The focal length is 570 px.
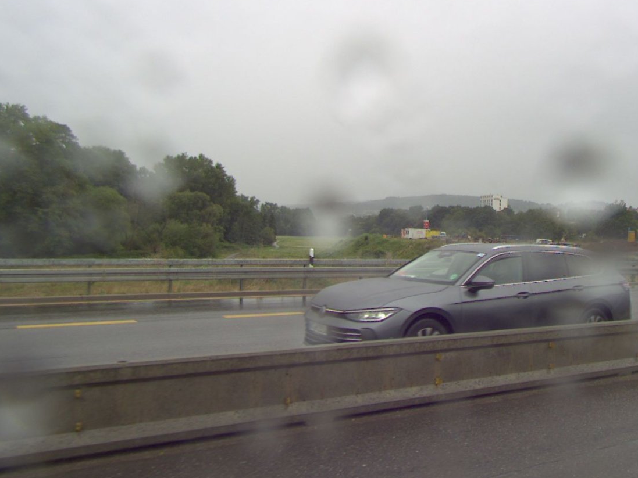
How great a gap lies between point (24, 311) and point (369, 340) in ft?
34.4

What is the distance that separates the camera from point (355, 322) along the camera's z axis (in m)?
7.08

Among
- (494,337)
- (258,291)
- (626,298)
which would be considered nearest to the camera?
(494,337)

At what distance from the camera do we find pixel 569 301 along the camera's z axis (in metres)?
6.05

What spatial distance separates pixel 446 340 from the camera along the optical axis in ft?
17.2

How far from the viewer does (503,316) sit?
22.0ft

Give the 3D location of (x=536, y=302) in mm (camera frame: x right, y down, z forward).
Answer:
(2325, 650, 5930)

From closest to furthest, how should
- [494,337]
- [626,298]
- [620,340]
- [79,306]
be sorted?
[494,337]
[620,340]
[626,298]
[79,306]

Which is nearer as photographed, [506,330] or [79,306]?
[506,330]

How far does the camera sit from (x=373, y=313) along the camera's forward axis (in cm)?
696

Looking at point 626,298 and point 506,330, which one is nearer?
point 506,330

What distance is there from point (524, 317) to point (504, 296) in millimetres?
367

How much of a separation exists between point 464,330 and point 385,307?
990 mm

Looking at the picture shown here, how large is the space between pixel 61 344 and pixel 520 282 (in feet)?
38.7

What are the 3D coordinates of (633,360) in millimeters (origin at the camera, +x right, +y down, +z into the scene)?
(3733, 1379, 6496)

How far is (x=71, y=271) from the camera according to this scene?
1463 cm

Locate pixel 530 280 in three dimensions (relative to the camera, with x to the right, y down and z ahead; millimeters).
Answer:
(2599, 493, 6844)

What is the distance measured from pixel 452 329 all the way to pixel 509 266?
4.36 ft

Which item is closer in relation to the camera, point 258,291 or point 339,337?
point 339,337

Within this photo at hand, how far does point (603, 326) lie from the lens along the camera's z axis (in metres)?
6.62

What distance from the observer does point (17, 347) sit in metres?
14.0

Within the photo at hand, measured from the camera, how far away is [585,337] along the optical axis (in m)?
6.27

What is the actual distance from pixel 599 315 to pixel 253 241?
11.1m
